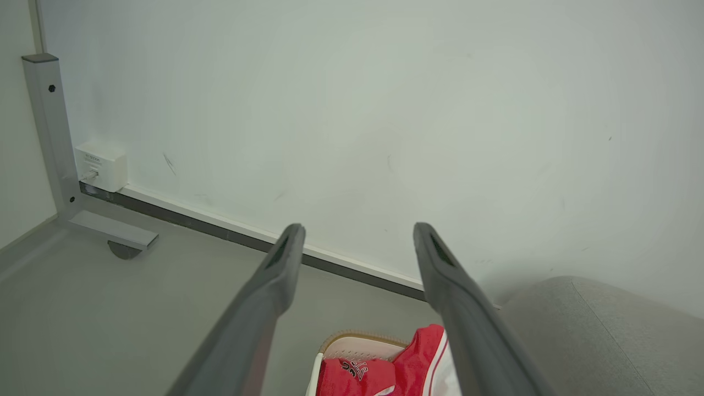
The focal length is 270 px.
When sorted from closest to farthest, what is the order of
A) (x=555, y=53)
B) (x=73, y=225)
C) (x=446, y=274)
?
(x=446, y=274) < (x=555, y=53) < (x=73, y=225)

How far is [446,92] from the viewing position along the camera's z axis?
521 millimetres

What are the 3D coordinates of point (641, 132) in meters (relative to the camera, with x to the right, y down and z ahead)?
(0.609, -0.163, 0.531)

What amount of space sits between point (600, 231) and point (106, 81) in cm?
121.9

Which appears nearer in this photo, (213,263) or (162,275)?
(162,275)

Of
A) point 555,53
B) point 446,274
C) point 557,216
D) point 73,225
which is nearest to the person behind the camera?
point 446,274

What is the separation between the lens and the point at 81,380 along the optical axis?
40.4cm

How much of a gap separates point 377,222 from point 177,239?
20.50 inches

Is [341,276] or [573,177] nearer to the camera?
[573,177]

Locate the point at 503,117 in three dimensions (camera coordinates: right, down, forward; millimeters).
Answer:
(309, -188, 538)

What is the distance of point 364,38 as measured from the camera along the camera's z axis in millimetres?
483

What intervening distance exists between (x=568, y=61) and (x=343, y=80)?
0.420 m

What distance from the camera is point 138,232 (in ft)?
1.875

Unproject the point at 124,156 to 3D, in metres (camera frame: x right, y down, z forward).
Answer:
(-0.547, -0.129, 0.629)

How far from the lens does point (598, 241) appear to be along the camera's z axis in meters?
0.684

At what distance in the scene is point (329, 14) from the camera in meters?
0.467

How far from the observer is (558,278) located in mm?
608

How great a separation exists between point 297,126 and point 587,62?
57.2cm

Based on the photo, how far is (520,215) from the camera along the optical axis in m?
0.659

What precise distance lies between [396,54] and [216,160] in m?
0.457

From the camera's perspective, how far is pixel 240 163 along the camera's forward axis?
0.632 meters

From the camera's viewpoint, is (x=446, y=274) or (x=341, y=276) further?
(x=341, y=276)

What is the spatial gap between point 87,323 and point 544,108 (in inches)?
38.11
